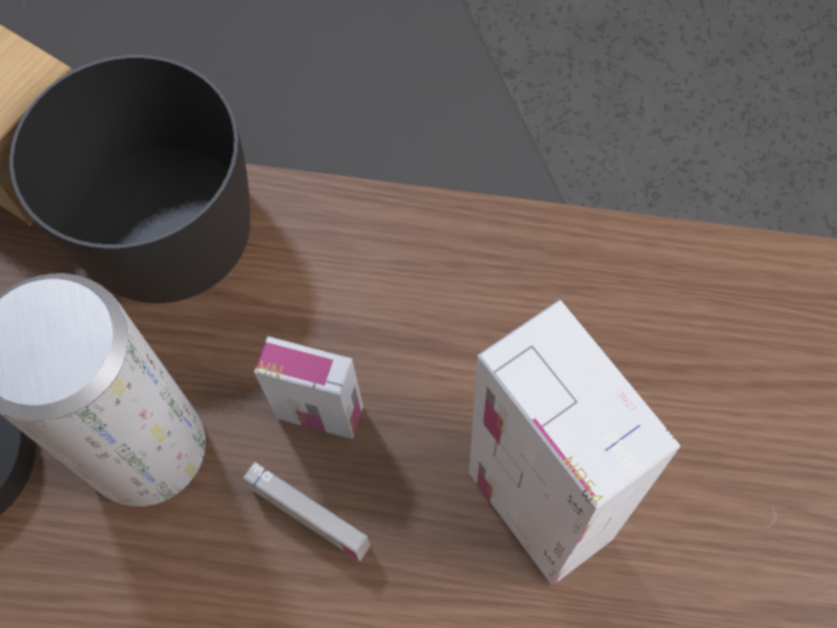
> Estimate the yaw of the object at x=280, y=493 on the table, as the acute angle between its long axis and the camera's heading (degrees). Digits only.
53
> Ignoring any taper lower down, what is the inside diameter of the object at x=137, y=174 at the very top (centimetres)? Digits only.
9.3
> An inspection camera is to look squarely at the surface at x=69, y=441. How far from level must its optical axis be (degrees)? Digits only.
0
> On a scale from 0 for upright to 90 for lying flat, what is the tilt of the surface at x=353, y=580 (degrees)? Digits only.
90
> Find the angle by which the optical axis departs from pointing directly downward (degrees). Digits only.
23
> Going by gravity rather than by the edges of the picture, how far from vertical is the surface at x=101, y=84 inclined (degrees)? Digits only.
2
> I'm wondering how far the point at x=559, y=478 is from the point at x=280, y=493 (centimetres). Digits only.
15.7
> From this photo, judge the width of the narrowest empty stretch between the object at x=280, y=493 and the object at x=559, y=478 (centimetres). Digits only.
5.4
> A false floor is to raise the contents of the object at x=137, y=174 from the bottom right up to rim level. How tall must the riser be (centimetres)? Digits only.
6.6
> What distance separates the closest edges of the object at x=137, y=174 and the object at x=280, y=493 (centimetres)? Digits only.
9.1
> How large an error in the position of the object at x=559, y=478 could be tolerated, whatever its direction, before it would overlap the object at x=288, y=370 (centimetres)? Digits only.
5.5
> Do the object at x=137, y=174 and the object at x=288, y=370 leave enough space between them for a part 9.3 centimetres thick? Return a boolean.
false
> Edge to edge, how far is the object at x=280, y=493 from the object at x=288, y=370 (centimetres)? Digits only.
2.6
